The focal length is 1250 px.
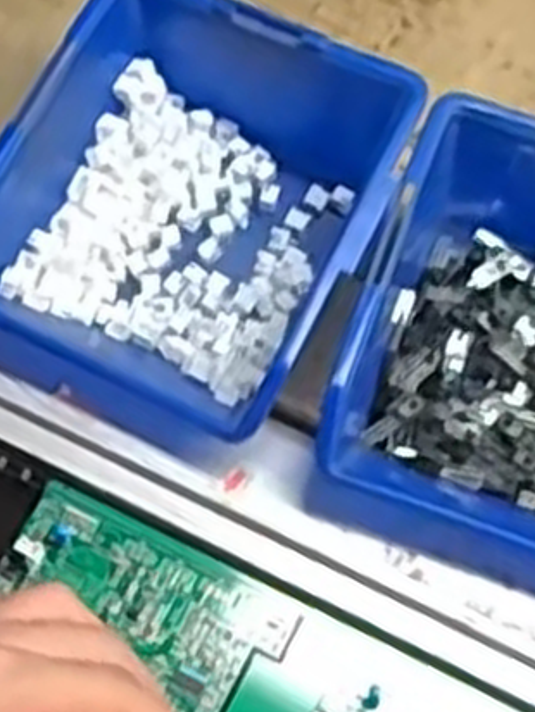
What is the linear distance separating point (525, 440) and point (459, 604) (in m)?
0.06

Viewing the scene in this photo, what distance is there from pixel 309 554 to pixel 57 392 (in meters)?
0.10

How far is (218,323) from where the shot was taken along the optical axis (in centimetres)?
43.4

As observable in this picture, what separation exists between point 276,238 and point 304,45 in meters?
0.07

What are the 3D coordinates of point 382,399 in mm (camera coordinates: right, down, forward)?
(38, 15, 418)

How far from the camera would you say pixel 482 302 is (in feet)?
1.42

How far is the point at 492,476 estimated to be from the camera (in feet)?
1.34

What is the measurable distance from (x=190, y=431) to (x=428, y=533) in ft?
0.27

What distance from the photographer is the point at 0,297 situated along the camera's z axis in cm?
41.7

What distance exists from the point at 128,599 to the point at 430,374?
125 mm

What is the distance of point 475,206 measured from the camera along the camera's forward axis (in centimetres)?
45.3

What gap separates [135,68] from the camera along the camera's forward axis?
0.45m

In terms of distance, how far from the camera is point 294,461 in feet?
1.33

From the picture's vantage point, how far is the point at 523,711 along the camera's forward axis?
0.39 metres

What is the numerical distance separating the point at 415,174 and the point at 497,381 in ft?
0.25

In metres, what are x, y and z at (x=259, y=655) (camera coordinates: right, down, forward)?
(-0.003, 0.094, 0.389)

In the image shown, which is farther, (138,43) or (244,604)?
(138,43)

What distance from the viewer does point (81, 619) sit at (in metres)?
0.36

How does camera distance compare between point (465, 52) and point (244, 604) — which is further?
point (465, 52)

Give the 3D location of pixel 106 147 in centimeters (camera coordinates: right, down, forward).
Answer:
(-5.8, -7.5, 44.7)
